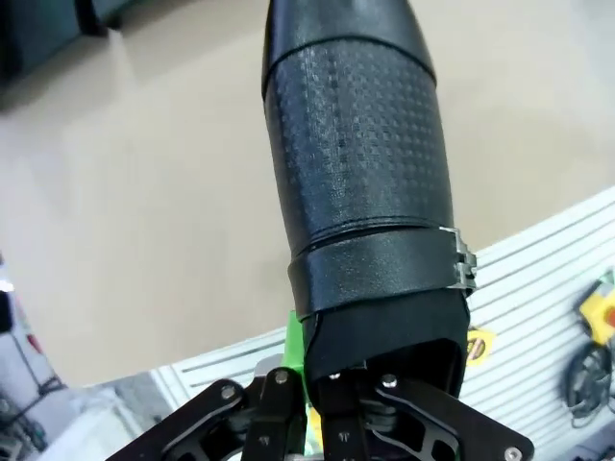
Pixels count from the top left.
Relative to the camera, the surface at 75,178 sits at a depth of 337mm.
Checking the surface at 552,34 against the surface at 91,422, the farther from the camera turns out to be the surface at 91,422.
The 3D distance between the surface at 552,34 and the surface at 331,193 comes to 397mm.
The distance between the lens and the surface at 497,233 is 331mm.
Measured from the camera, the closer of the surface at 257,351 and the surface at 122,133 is the surface at 122,133.
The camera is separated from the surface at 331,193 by 112mm.
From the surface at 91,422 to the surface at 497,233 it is 1757mm.
